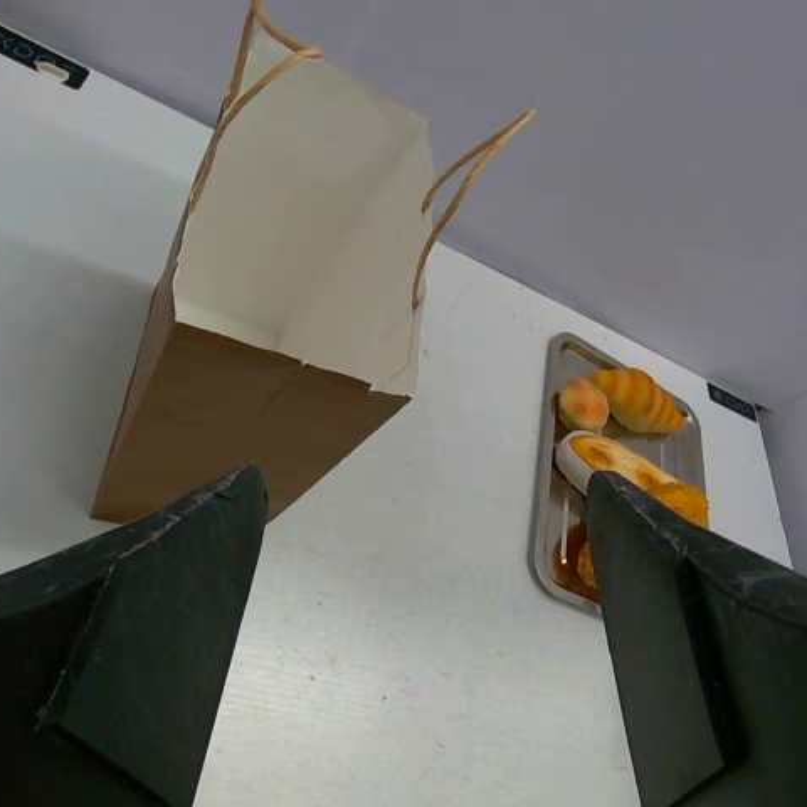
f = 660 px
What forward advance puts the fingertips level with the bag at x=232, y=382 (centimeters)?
11.9 centimeters.

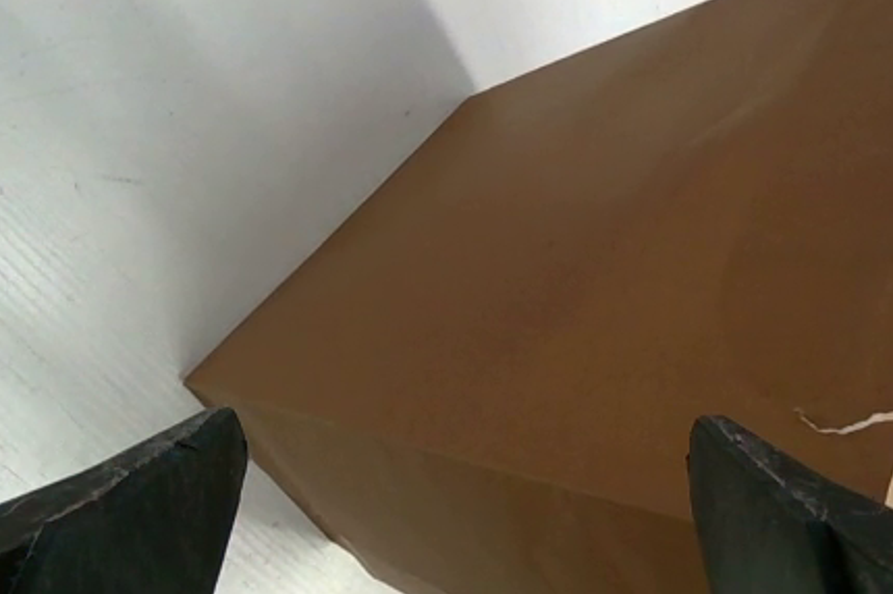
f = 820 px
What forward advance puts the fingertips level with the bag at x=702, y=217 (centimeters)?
8.2 centimeters.

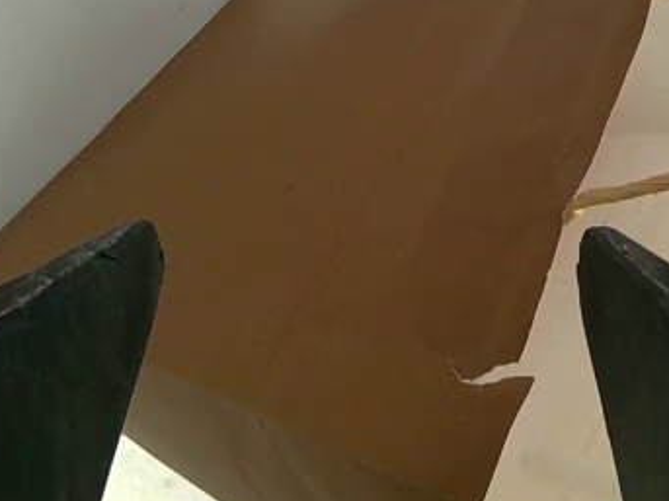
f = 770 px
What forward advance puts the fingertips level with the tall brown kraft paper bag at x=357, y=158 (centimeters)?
7.4 centimeters.

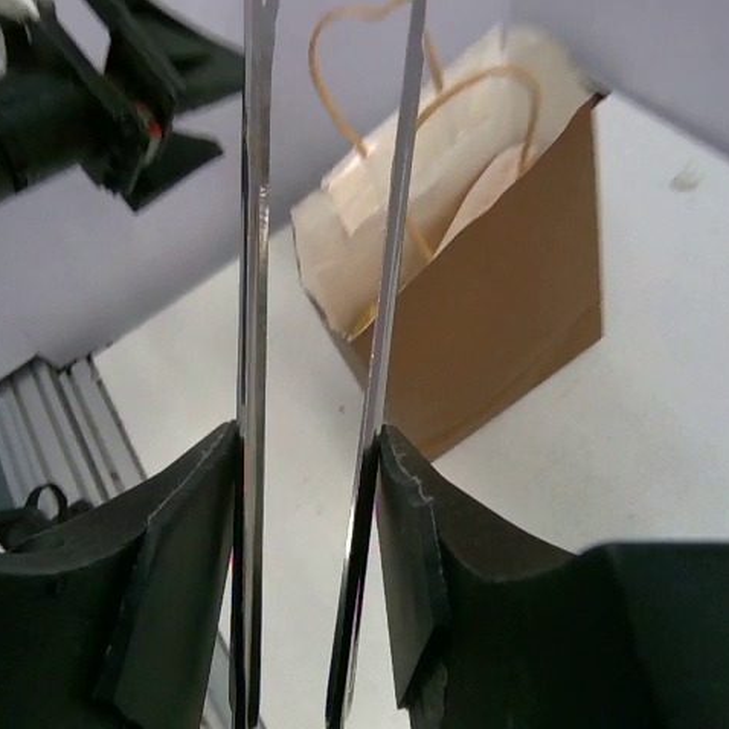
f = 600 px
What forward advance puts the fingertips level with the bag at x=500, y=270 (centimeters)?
22.8 centimeters.

